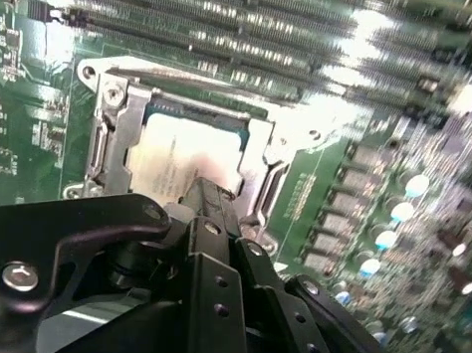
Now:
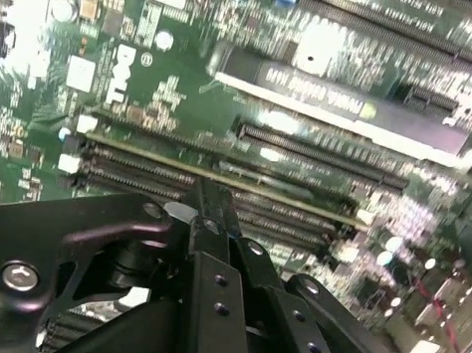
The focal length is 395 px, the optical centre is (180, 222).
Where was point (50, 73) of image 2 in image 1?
out of view
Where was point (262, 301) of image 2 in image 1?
on the gripper
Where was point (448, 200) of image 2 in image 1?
out of view
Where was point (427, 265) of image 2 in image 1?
out of view
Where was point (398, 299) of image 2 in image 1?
out of view
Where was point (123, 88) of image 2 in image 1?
out of view
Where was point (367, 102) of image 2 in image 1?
out of view
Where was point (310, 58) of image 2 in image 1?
out of view
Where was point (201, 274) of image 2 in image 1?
on the gripper
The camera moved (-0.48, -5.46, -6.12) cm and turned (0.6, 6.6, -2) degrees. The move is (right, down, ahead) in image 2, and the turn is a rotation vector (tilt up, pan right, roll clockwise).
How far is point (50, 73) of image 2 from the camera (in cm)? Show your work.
Same point in image 1: out of view, so can't triangulate
Depth by eye ≈ 18.5 cm
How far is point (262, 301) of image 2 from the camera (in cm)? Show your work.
Same point in image 1: it moves with the camera, so can't triangulate
Depth by eye ≈ 10.1 cm
